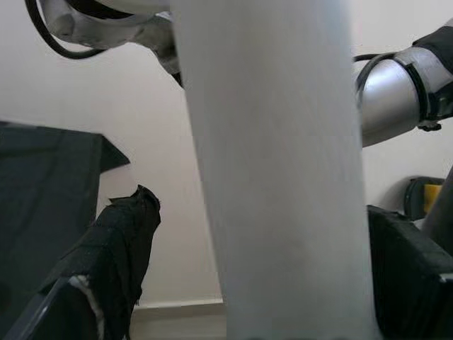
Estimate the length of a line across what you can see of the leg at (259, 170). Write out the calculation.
Real size ≈ 3.9 cm
Edges: (200, 177), (361, 160)
Size in the image = √((361 - 200)² + (177 - 160)²) = 162 px
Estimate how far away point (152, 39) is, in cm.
23.7
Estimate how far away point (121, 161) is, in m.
0.726
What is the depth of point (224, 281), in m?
0.072
